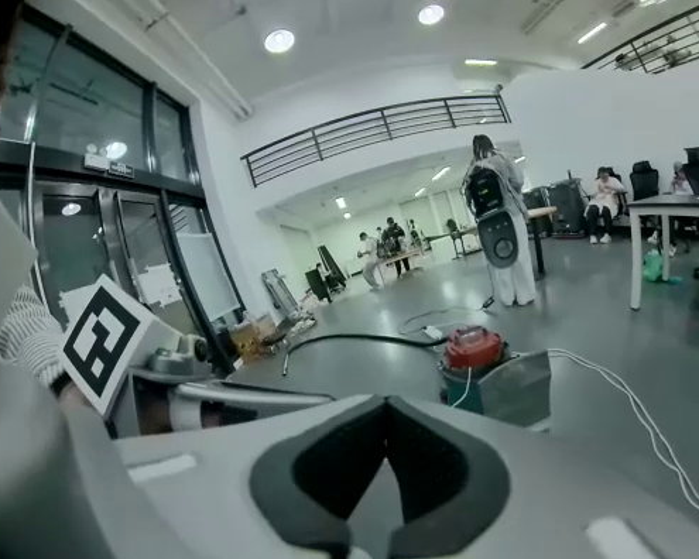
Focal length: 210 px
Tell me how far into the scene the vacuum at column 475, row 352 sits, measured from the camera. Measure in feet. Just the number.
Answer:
2.1
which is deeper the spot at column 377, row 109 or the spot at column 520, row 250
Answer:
spot at column 377, row 109
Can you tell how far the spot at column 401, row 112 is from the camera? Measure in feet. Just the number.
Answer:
12.7
